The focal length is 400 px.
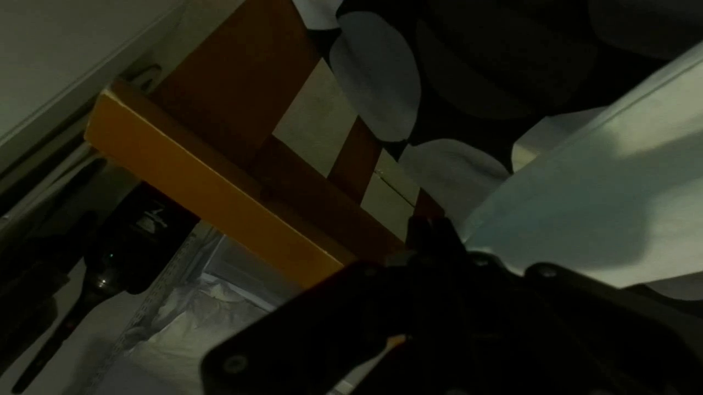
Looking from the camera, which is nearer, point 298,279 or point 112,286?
point 298,279

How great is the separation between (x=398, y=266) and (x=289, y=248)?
16.0 cm

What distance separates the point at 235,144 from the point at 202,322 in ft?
3.696

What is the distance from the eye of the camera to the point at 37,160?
1.069m

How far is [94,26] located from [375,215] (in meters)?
1.037

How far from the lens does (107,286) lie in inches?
49.93

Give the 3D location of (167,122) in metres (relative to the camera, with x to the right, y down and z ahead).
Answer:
(-0.110, -0.046, 0.238)

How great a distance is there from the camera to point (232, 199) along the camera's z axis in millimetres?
260

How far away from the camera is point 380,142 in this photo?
14.90 inches

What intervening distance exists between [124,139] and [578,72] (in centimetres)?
28.3

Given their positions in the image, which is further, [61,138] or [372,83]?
[61,138]

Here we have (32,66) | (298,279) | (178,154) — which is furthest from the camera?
(32,66)

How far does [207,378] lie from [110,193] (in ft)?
5.038

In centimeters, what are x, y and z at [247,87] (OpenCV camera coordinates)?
(-7.8, -8.2, 29.6)

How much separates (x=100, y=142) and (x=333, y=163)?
17.1 cm

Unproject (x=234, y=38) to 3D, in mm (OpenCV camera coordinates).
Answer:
(-89, -120, 300)

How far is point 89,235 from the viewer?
1277mm

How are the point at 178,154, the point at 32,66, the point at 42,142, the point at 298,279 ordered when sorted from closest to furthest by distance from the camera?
the point at 178,154, the point at 298,279, the point at 32,66, the point at 42,142

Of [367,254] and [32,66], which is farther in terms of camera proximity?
[32,66]

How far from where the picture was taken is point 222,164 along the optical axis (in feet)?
0.827

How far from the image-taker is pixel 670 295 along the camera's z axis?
1.028ft

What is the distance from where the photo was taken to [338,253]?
28.5 cm

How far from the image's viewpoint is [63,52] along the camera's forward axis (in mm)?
950
